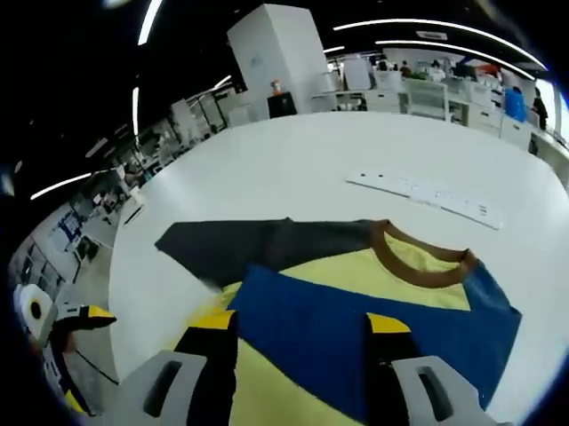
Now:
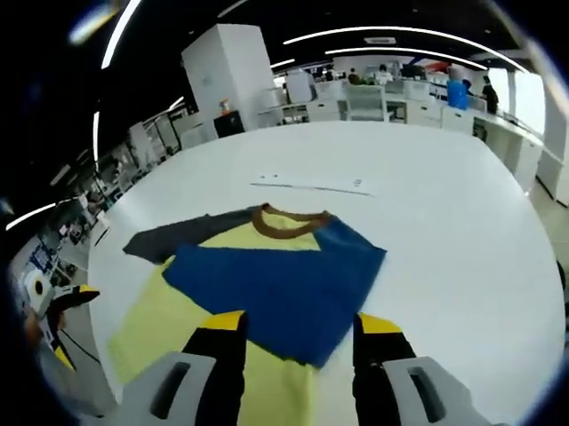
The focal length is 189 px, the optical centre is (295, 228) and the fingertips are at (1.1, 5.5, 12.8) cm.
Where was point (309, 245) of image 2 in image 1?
[458, 302]
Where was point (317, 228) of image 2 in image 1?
[466, 276]
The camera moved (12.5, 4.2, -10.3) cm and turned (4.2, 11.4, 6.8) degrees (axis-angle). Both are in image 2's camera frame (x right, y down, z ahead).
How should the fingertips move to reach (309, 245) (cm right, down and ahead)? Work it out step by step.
Match in image 1: (458, 302)
Lens distortion: too large to triangulate
Estimated depth ~ 25.3 cm
Right of the camera = (x - centre x) * depth / focal length = (309 - 295) * 25.3 / 189 = 1.9 cm
Down from the camera = (y - centre y) * depth / focal length = (245 - 228) * 25.3 / 189 = 2.3 cm
Offset = (right, down, depth) - fingertips = (1.9, 2.3, 25.3) - (1.1, 5.5, 12.8) = (0.8, -3.2, 12.5) cm
Would closing now pinch that exact spot? no
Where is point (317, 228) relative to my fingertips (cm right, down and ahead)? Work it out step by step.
Match in image 1: (466, 276)
Lens distortion: too large to triangulate
Estimated depth ~ 27.1 cm
Right of the camera = (x - centre x) * depth / focal length = (317 - 295) * 27.1 / 189 = 3.2 cm
Down from the camera = (y - centre y) * depth / focal length = (228 - 228) * 27.1 / 189 = 0.0 cm
Offset = (right, down, depth) - fingertips = (3.2, 0.0, 27.1) - (1.1, 5.5, 12.8) = (2.1, -5.5, 14.3) cm
Would closing now pinch that exact spot? no
